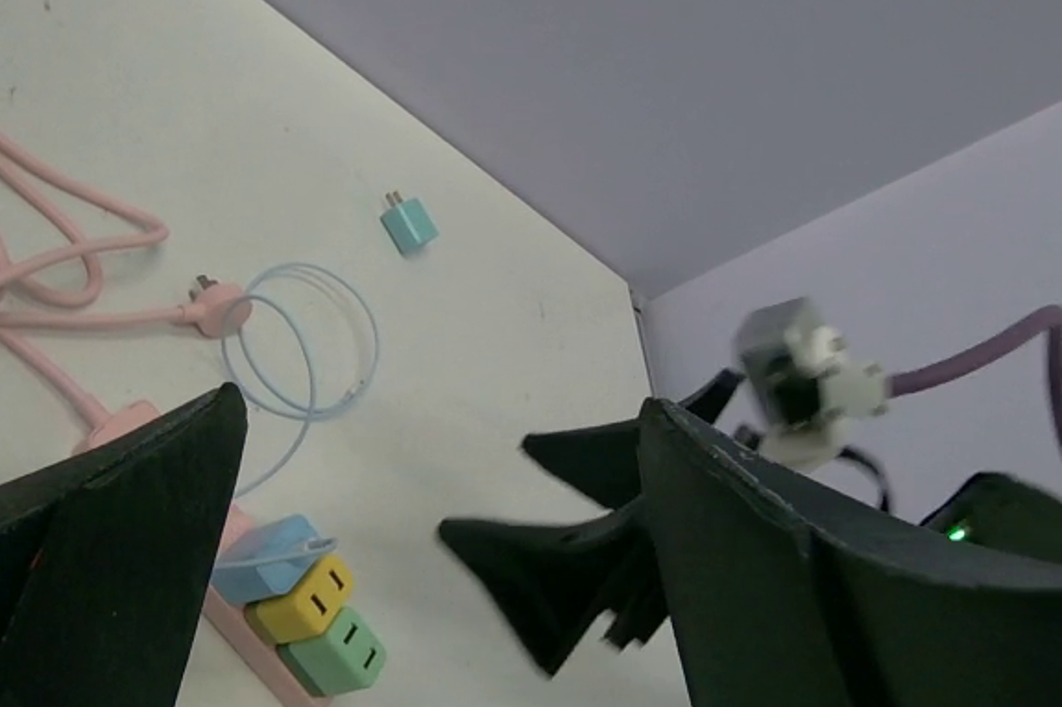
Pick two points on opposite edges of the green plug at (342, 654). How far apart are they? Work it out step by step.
Real span ≈ 4.8 cm
Opposite edges: (300, 680), (375, 636)
Span in the image = √((375 − 300)² + (680 − 636)²) = 87 px
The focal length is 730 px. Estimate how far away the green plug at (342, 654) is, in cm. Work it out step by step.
Depth = focal length × real span / span in the image = 730 × 4.8 / 87 = 40.3 cm
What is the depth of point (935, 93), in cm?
80.8
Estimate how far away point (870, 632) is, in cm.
6.3
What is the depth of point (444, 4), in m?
0.692
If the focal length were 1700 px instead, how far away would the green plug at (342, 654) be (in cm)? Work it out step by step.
Depth = focal length × real span / span in the image = 1700 × 4.8 / 87 = 93.8 cm
